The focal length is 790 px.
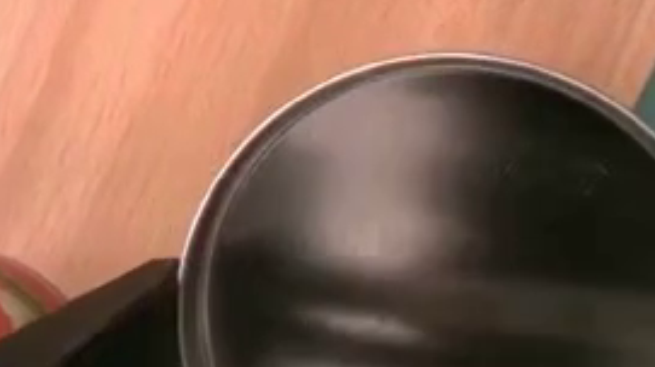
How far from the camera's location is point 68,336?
0.267ft

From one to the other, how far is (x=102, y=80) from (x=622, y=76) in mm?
127

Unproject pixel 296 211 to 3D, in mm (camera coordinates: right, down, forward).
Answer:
(-4, 3, 95)

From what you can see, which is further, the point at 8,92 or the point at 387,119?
the point at 8,92

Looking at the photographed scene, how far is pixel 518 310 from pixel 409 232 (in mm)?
16

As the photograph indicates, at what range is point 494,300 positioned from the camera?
92 millimetres

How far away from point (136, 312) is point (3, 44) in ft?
0.459

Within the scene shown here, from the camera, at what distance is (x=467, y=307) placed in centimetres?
9.3

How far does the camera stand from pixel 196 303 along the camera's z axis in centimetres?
9.7

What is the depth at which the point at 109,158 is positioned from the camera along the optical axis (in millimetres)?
204

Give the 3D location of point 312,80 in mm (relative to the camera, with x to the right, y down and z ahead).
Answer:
(-3, -25, 190)

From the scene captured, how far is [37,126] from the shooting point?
0.207 meters

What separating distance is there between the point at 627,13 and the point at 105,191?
136 millimetres

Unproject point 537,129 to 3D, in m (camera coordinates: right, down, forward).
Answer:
(0.024, -0.006, 0.089)

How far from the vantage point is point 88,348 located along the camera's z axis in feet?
0.262

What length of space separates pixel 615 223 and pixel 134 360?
0.057m

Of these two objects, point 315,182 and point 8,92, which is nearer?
point 315,182

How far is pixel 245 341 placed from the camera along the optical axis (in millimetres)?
97

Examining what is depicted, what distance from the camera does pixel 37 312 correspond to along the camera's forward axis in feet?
0.656

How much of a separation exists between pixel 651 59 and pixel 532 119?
0.099 metres

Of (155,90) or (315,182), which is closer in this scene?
(315,182)
